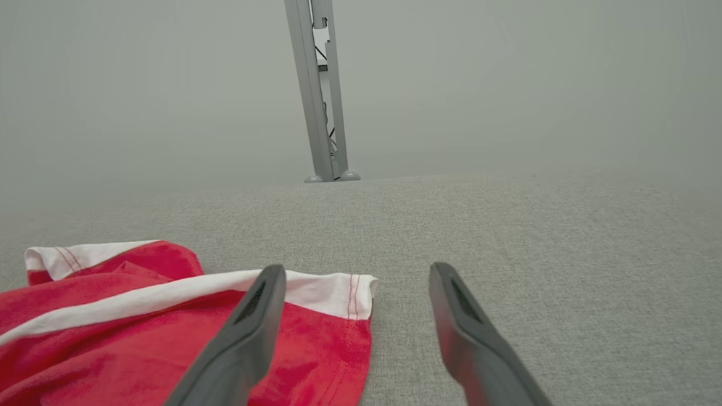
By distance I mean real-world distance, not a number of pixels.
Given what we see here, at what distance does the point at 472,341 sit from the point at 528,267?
203 millimetres

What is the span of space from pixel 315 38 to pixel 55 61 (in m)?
0.448

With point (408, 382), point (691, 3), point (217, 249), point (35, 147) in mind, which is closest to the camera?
point (408, 382)

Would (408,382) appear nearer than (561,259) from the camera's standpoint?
Yes

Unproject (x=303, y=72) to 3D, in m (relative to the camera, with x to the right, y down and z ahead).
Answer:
(-0.099, -0.219, 0.629)

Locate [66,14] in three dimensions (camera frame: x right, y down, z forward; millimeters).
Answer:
(-471, -301, 575)

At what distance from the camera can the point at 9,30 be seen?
0.582 m

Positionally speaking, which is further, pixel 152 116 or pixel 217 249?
pixel 152 116

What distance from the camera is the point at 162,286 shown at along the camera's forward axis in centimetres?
17.7

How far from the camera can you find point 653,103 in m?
0.639

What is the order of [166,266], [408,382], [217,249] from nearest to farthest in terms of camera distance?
[408,382] < [166,266] < [217,249]

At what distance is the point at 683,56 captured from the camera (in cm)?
59.9

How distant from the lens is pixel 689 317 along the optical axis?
209 millimetres

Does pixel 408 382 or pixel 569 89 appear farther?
pixel 569 89

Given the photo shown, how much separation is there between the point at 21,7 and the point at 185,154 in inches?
12.80

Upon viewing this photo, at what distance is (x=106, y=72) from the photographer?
2.029 feet

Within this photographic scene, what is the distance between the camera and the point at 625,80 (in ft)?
2.043

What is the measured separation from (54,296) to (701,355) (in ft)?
1.148

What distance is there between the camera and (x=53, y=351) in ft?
0.491

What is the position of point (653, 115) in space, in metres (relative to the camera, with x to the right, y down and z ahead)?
(0.517, -0.154, 0.650)

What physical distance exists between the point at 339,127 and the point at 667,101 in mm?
575

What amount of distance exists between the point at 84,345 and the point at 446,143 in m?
0.632

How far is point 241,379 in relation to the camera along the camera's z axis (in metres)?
0.069
